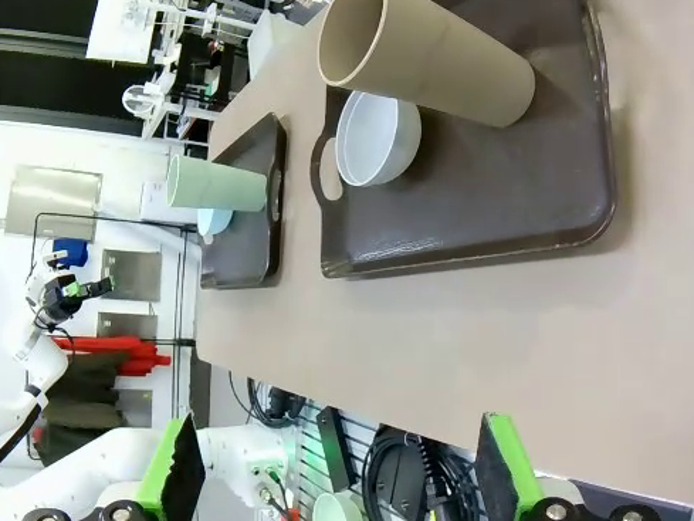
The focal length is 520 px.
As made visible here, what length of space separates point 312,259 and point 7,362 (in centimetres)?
375.6

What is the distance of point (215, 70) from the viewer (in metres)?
3.031

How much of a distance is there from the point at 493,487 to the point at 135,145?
4.365m

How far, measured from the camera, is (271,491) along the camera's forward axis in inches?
38.00

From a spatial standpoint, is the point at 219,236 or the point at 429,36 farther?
the point at 219,236

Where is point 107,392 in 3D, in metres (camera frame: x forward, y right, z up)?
(3.708, -1.910, -1.039)

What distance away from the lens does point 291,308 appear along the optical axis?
2.434 feet

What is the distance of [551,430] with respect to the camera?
1.150ft

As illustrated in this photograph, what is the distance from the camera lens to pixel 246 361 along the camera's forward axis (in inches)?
34.70

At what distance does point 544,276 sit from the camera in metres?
0.374

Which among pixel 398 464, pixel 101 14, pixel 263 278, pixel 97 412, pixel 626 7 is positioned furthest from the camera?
pixel 97 412

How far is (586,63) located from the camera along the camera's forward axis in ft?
1.120

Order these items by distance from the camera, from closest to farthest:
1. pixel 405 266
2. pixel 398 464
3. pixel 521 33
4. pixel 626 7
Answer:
pixel 626 7 < pixel 521 33 < pixel 405 266 < pixel 398 464

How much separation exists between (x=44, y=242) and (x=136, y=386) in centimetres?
139.5

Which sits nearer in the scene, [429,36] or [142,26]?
[429,36]

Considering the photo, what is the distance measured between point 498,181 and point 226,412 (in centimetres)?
340.9

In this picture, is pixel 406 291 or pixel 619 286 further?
pixel 406 291

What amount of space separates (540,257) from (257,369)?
57.7 cm

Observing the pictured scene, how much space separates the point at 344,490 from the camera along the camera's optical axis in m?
0.834

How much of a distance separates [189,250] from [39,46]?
87.50 inches

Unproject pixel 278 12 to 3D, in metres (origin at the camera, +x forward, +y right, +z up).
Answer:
(3.326, -0.467, 1.753)

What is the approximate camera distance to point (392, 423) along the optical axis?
20.31 inches

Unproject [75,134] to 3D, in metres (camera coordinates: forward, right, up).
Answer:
(3.717, -2.193, 1.053)
